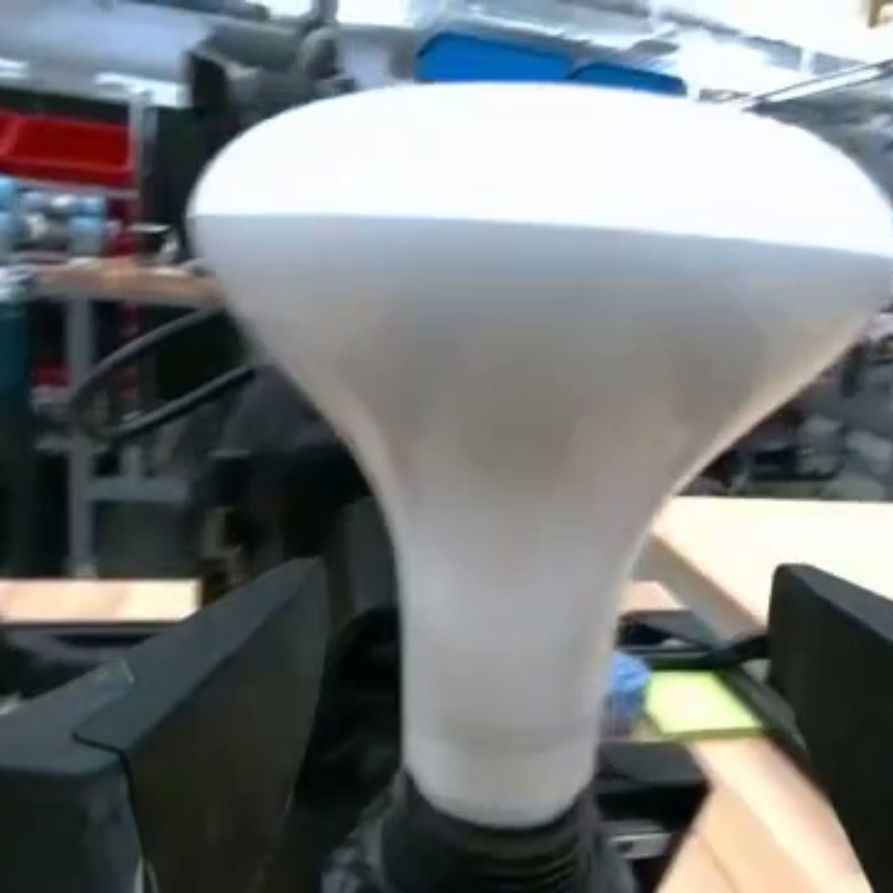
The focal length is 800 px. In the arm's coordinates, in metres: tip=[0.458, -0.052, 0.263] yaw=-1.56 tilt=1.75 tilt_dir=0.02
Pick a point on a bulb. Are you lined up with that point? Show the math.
Bulb: at (549, 271)
Going straight down, the gripper lands at: (558, 583)
Gap right in the picture ≈ -0.006 m
Gap up in the picture ≈ -0.017 m, after correcting for the viewing angle (in raw pixels, the point is above the landing spot)
Picture right, in the arm's axes = (cos(yaw), sin(yaw)) = (cos(-1.56), sin(-1.56)) = (0.011, -1.000)
Picture up, in the arm's axes = (-sin(yaw), cos(yaw)) = (1.000, 0.011)
Move = gap right · picture right + gap up · picture up = -0.006 · (0.011, -1.000) + (-0.017) · (1.000, 0.011) = (-0.017, 0.006) m
New position = tip + move = (0.458, -0.052) + (-0.017, 0.006) = (0.441, -0.046) m
Length of the move = √((-0.017)² + 0.006²) = 0.018 m
Lined up (within 0.02 m)? 0.018 < 0.02, so yes
